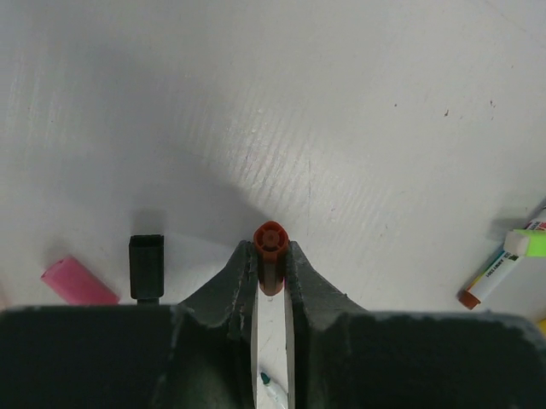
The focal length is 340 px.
The camera sees the surface at (380, 265) at a depth of 17.8 cm.
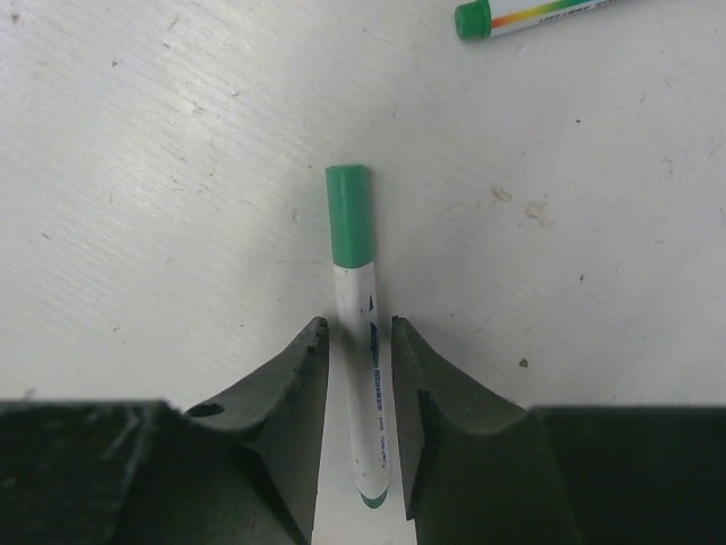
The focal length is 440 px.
The camera sees the surface at (557, 105) at a depth of 13.0 cm.
